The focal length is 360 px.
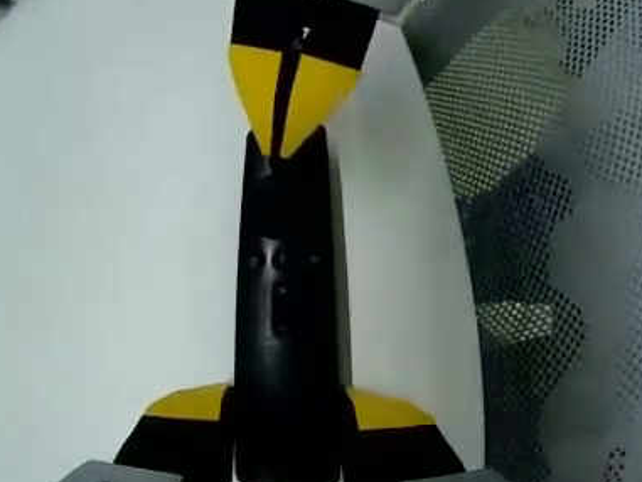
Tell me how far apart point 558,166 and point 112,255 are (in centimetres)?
22.3

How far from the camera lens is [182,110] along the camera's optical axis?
0.181 metres

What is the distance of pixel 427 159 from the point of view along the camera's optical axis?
177 millimetres

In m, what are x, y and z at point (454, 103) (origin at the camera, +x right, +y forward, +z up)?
(0.088, 0.207, 0.086)

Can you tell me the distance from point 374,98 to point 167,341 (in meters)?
0.165

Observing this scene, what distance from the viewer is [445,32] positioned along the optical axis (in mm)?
200

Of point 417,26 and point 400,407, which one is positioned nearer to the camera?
point 400,407

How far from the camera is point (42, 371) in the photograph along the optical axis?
125 millimetres

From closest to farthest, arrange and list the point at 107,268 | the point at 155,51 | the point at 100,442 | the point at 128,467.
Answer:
the point at 128,467
the point at 100,442
the point at 107,268
the point at 155,51

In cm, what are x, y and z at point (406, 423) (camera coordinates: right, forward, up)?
(2.4, 8.7, -5.0)

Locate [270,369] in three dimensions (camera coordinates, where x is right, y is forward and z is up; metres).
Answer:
(-0.017, 0.117, -0.045)

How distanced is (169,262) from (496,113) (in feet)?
0.631

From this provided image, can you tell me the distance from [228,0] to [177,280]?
0.708ft

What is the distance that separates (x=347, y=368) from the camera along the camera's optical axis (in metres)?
0.137

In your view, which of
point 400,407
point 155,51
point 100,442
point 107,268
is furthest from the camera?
point 155,51

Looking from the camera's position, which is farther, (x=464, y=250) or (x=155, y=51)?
(x=155, y=51)

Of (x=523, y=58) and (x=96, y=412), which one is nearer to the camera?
(x=96, y=412)

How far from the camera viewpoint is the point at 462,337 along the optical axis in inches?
5.74

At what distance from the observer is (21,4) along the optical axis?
24.1cm

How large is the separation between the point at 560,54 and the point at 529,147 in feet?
0.180

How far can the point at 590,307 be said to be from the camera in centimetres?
12.9

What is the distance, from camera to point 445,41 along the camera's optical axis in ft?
0.665

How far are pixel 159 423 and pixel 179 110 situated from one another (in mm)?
164
